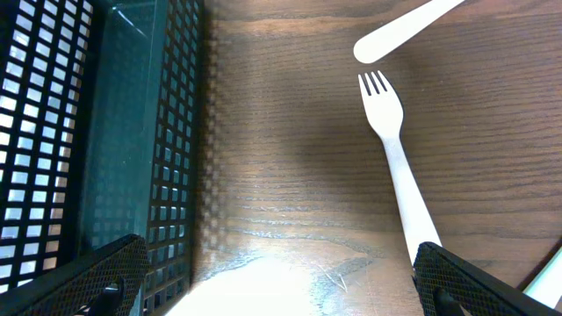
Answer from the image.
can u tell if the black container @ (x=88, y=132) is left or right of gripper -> Easy: left.
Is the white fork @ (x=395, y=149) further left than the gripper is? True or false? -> false
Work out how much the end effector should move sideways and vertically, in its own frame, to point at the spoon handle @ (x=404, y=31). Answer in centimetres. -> It's 10.0 cm right and 6.9 cm up.
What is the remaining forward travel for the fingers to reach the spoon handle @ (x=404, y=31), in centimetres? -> The spoon handle @ (x=404, y=31): 17.6 cm.
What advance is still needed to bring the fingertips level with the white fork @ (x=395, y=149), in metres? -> Close to 0.122 m.
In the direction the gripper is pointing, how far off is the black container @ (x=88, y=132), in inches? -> About 6.4 in, forward only.
